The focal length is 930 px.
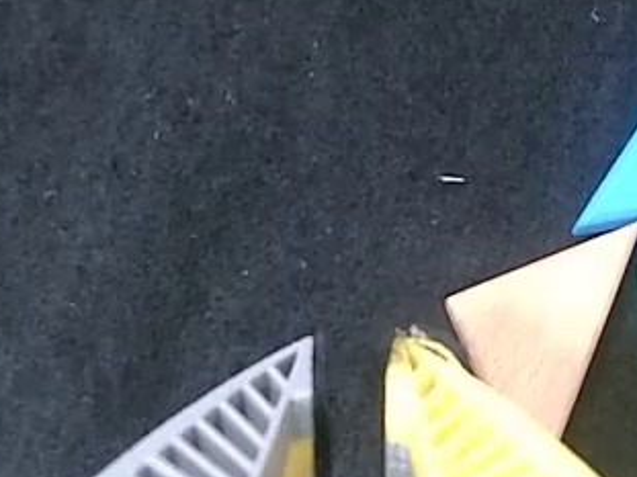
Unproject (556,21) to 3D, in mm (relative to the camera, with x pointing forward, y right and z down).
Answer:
(161, 42, -38)

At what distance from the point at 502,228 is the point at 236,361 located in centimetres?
4.9

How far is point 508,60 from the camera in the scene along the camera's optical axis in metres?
0.160

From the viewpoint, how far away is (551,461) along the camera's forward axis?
0.103 m

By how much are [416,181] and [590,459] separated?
53mm

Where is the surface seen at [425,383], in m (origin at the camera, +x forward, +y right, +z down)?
(0.125, 0.014, 0.020)

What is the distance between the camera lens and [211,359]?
0.153m

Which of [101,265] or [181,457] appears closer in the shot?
[181,457]

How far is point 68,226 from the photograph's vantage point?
0.524 feet

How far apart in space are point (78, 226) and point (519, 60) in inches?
3.16

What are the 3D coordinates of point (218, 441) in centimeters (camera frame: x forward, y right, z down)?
(10.7, -1.1, 2.3)

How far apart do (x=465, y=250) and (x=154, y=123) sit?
0.189 ft

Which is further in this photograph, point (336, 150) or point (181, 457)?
point (336, 150)

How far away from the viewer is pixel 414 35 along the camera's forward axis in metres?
0.162

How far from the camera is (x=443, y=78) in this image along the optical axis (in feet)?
0.525

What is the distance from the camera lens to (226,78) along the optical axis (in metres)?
0.163

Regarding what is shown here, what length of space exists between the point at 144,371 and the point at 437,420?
5.6 centimetres

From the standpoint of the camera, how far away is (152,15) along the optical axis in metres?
0.167

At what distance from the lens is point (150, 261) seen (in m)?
0.157

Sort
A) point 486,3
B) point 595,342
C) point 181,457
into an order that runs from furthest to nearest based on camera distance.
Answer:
point 486,3 > point 595,342 > point 181,457

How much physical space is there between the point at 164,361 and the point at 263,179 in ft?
0.112

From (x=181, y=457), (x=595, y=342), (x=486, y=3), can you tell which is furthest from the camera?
(x=486, y=3)
